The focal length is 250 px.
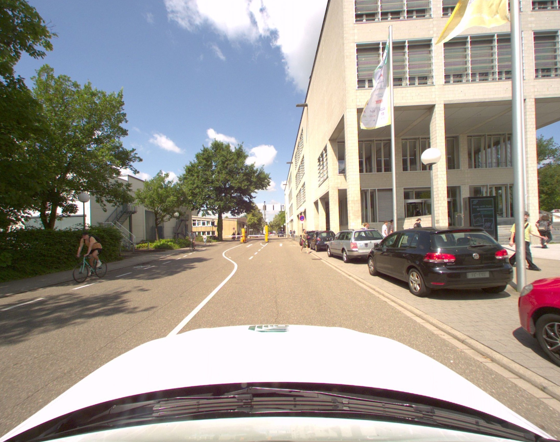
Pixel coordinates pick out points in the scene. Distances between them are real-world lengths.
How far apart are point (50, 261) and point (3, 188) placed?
4.05 meters

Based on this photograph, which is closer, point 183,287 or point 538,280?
point 538,280

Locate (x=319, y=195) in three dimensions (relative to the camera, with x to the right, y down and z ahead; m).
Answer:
(4.07, -2.58, 26.86)

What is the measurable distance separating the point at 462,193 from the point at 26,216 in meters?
27.8

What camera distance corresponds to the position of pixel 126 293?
616cm

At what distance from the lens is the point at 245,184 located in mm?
39446

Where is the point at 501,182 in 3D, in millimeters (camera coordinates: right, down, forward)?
(18277, -3106, 21981)

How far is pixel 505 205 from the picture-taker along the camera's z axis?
22351 millimetres

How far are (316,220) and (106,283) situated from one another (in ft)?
82.7

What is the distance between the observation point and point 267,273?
350 inches

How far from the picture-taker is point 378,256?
25.2 ft

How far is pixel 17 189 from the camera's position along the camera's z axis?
31.9 feet

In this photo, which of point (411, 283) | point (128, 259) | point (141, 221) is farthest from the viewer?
point (141, 221)

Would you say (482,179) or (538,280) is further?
(482,179)

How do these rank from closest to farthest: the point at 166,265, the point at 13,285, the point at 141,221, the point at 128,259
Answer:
the point at 13,285 → the point at 166,265 → the point at 128,259 → the point at 141,221

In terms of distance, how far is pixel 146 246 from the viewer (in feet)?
80.2

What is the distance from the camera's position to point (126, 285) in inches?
288

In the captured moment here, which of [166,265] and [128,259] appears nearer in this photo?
[166,265]

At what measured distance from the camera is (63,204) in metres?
13.9

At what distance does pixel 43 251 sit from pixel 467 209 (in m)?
18.1

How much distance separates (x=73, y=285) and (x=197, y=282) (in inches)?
170

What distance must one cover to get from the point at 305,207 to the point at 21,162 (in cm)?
3362

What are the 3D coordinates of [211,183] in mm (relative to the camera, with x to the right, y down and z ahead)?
(-12761, -6842, 45834)
